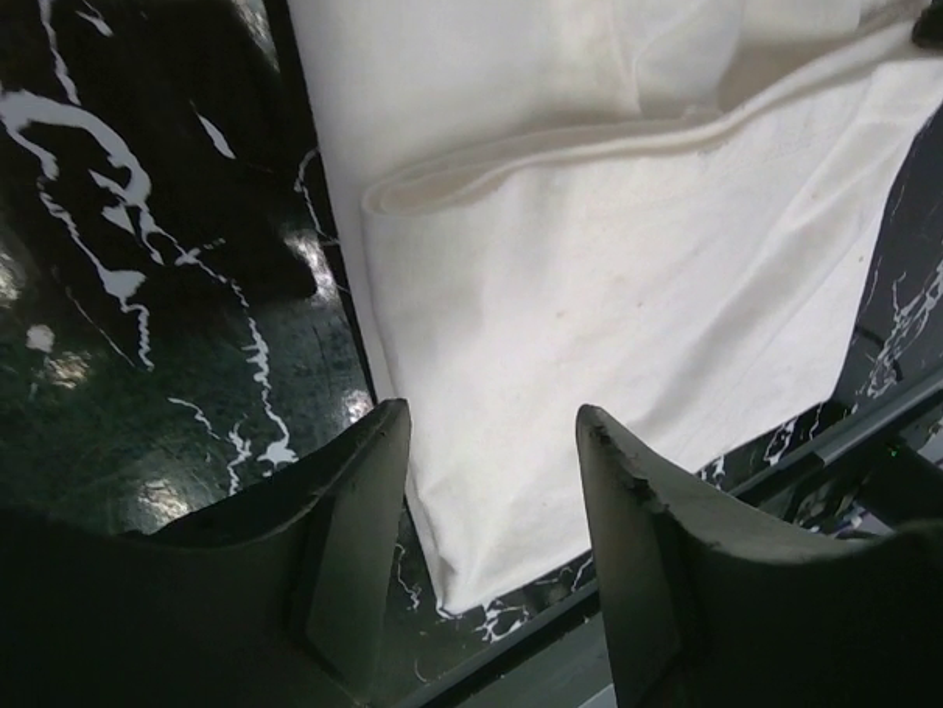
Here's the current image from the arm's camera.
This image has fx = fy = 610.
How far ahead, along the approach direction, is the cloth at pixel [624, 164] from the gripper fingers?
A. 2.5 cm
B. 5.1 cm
B.
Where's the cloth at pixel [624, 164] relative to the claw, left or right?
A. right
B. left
A.
